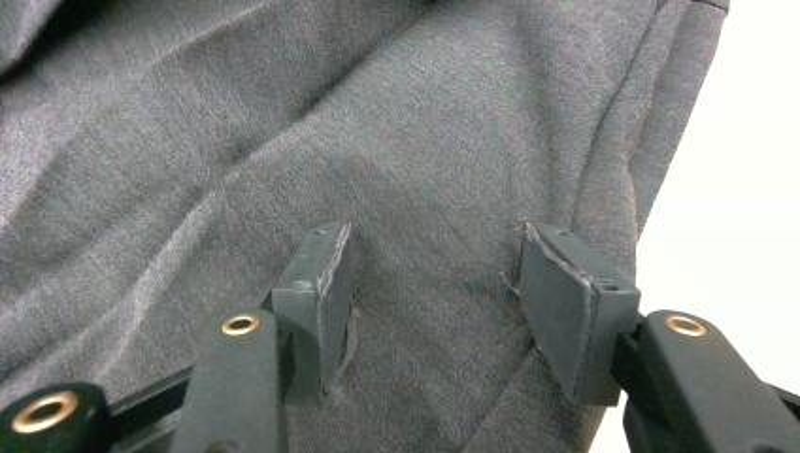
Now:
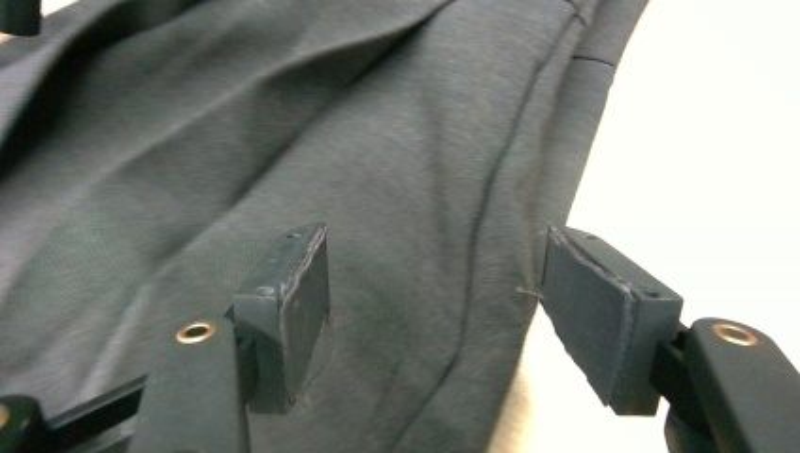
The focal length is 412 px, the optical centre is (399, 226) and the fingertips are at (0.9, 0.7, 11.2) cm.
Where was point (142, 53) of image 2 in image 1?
out of view
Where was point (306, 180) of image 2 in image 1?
[384, 100]
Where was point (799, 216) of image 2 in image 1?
out of view
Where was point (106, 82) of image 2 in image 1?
out of view
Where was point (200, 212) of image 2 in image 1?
[267, 118]
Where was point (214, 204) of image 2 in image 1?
[282, 111]
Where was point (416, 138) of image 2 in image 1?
[508, 72]
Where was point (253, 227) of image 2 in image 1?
[326, 143]
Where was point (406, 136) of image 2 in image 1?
[498, 69]
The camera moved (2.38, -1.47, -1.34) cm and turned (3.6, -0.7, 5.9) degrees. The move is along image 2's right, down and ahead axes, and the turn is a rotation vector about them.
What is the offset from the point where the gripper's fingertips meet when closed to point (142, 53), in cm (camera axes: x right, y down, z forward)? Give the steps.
Same point in image 1: out of view, so can't triangulate
Depth: about 16.8 cm
Right of the camera = (x - centre x) * depth / focal length = (142 - 399) * 16.8 / 412 = -10.5 cm
Down from the camera = (y - centre y) * depth / focal length = (53 - 226) * 16.8 / 412 = -7.1 cm
Offset = (right, down, depth) - fingertips = (-10.5, -7.1, 16.8) - (0.9, 0.7, 11.2) = (-11.4, -7.8, 5.6) cm
Between the fingers? no
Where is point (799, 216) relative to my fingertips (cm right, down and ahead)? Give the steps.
Same point in image 1: out of view, so can't triangulate
Depth: about 14.1 cm
Right of the camera = (x - centre x) * depth / focal length = (799 - 399) * 14.1 / 412 = 13.7 cm
Down from the camera = (y - centre y) * depth / focal length = (216 - 226) * 14.1 / 412 = -0.3 cm
Offset = (right, down, depth) - fingertips = (13.7, -0.3, 14.1) - (0.9, 0.7, 11.2) = (12.8, -1.0, 2.9) cm
Between the fingers? no
